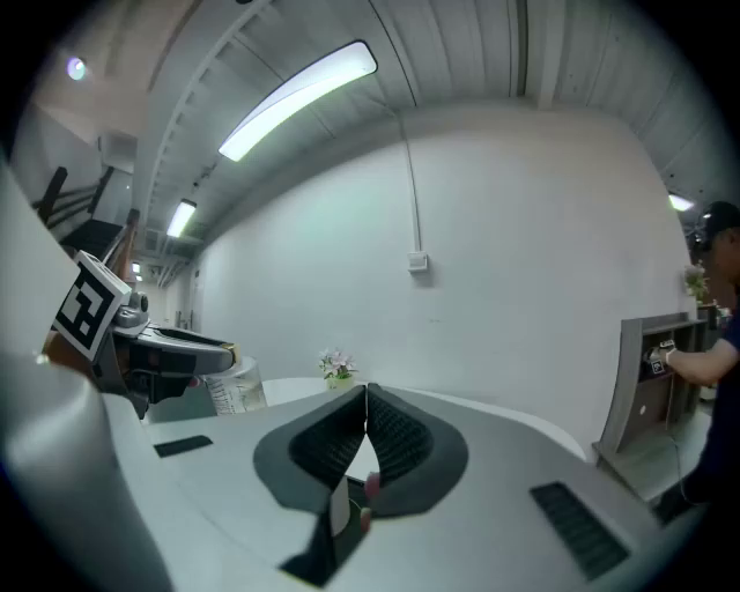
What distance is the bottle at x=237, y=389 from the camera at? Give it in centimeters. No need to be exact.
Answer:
14 centimeters
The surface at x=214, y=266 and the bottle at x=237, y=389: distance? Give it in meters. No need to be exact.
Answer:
2.31 meters
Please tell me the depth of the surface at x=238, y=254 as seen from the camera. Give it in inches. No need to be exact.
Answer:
54 inches
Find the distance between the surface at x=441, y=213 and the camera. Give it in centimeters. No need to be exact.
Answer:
73 centimeters
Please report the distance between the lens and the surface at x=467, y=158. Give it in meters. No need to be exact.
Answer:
0.69 meters
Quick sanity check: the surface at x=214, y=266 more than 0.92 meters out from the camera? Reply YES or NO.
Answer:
YES
